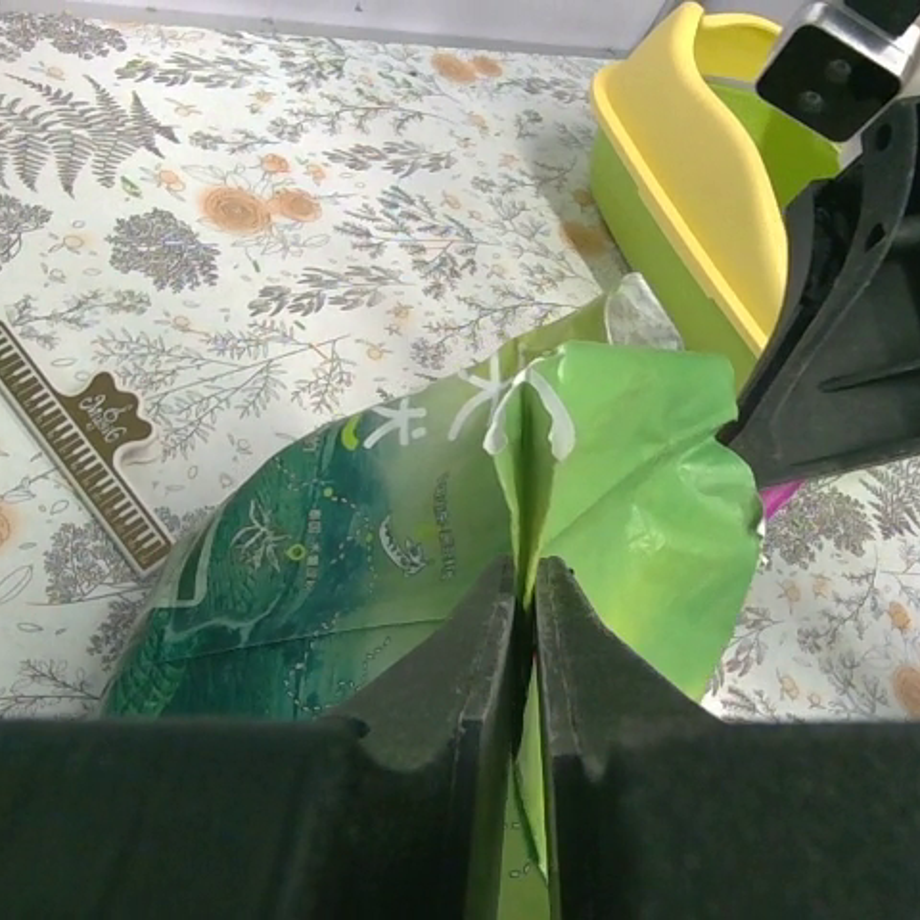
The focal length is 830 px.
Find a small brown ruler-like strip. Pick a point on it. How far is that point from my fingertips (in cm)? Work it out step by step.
Where the fingertips would meet: at (528, 573), depth ~ 14.9 cm
Small brown ruler-like strip: at (87, 422), depth ~ 37.7 cm
Ahead = object depth - fingertip depth = 37.7 - 14.9 = 22.8 cm
Right of the fingertips ~ -20.7 cm
Down from the fingertips ~ -4.0 cm
Distance = sqrt(ahead**2 + right**2 + down**2) = sqrt(22.8**2 + (-20.7)**2 + (-4.0)**2) = 31.1 cm
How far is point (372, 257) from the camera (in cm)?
53.3
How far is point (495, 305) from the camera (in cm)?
56.1
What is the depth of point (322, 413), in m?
0.45
